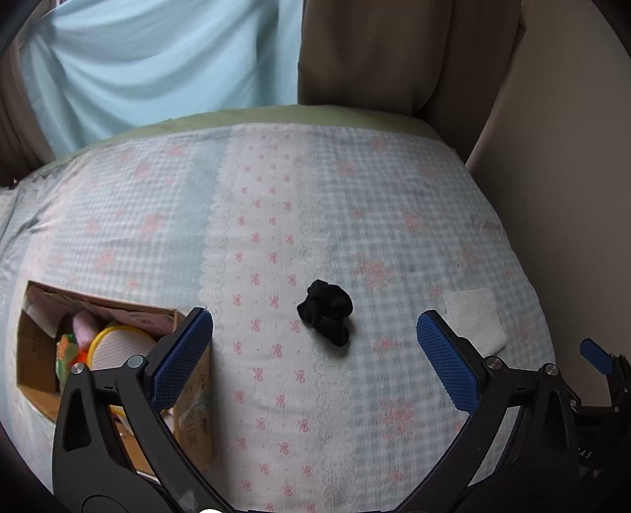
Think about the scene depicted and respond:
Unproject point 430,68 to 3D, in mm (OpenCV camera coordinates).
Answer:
(289, -439, 447)

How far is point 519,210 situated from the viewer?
460mm

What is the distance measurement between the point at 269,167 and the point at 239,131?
14.6cm

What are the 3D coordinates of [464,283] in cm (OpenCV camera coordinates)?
(22.0, 6.2, 30.9)

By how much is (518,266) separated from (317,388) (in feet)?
1.293

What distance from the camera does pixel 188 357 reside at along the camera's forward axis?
0.084 meters

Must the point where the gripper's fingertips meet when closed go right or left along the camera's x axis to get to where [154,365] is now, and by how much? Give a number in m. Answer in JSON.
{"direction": "left", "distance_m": 0.059}

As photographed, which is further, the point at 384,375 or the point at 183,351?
the point at 384,375

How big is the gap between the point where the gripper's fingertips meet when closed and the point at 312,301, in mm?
127

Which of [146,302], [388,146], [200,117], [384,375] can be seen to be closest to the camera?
[384,375]

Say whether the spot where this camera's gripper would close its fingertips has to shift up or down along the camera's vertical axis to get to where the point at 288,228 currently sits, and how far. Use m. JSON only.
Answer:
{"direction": "up", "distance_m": 0.054}

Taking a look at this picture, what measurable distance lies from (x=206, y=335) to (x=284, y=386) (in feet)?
0.576

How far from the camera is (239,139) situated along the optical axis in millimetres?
456

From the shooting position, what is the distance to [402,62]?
1.468ft

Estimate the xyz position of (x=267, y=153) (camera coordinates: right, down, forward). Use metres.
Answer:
(-0.094, -0.168, 0.437)

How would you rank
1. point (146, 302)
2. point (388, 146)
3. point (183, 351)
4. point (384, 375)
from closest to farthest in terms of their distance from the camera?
1. point (183, 351)
2. point (384, 375)
3. point (146, 302)
4. point (388, 146)

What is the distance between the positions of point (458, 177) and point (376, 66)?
335 millimetres

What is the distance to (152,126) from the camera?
0.514 meters

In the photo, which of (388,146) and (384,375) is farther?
(388,146)

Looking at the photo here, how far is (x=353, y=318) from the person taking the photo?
281mm

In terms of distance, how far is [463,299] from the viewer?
0.292 metres

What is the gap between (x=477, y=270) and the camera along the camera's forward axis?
1.056 feet

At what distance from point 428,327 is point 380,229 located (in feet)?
0.877

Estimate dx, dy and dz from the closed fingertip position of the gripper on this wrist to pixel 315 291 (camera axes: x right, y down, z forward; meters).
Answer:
(-0.001, 0.018, 0.128)

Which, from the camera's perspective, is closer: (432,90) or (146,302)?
(146,302)

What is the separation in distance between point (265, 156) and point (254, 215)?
0.140 m

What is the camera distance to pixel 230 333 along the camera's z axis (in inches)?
10.35
